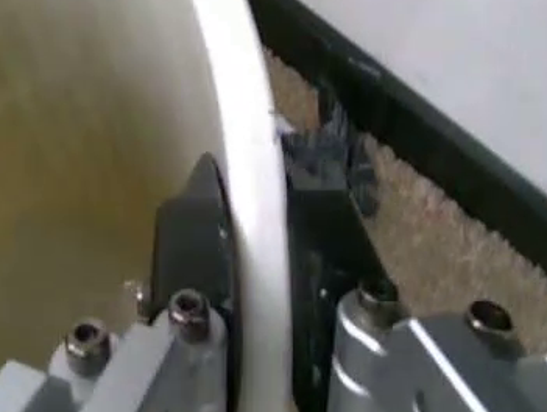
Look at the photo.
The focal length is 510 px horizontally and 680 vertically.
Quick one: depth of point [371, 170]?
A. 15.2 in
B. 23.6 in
A
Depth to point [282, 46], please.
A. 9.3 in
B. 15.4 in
B
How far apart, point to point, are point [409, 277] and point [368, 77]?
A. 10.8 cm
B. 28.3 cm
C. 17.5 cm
A
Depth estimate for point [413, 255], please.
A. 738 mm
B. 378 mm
B
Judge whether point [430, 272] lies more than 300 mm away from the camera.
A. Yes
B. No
A
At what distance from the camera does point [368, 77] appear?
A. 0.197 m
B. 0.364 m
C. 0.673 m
B
